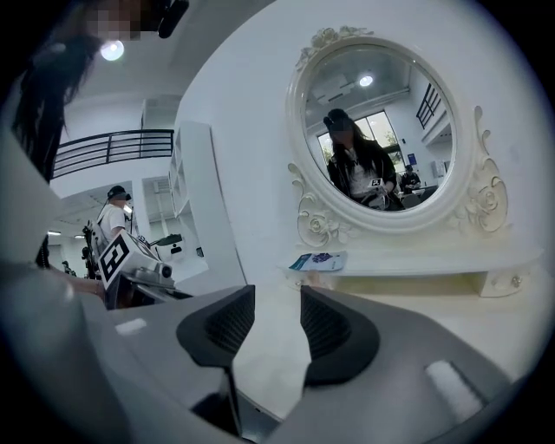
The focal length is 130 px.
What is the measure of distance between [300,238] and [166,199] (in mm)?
4808

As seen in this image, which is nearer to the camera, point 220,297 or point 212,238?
point 220,297

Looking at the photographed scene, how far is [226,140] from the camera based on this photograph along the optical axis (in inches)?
30.85

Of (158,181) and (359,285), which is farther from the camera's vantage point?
(158,181)

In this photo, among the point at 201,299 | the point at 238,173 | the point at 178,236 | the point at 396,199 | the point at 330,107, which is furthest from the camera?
the point at 178,236

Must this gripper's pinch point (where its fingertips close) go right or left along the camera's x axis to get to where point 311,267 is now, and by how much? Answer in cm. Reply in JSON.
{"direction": "right", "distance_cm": 9.6}

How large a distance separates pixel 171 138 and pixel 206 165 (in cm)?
317.1

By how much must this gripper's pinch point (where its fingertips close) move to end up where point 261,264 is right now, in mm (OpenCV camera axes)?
(-97, 230, 687)

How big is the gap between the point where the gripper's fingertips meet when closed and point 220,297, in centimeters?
4.4

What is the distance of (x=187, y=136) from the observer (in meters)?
0.786

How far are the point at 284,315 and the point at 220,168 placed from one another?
997mm

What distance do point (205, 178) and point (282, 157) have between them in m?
0.666

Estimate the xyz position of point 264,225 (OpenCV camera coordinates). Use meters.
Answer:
(-0.070, 0.032, 0.688)

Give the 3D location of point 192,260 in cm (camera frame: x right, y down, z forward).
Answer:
(-85.7, 41.0, 115.3)

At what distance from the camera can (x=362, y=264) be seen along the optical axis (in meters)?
0.285

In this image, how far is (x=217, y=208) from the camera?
3.000ft

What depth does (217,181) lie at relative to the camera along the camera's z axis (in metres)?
0.937

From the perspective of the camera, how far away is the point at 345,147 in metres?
0.348

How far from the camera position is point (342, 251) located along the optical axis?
1.213 ft

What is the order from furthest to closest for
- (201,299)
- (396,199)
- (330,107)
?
(330,107) > (396,199) > (201,299)

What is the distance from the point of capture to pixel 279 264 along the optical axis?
1.388ft

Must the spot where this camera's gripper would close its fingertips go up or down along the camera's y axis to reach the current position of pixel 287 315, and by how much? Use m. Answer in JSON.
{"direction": "down", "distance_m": 0.194}

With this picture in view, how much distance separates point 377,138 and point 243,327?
0.490 meters

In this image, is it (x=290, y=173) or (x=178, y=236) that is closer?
(x=290, y=173)

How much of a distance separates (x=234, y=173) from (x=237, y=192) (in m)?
0.124

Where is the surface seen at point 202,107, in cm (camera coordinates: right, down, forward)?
(-80.6, -120.5, 101.9)

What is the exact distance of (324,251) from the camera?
413mm
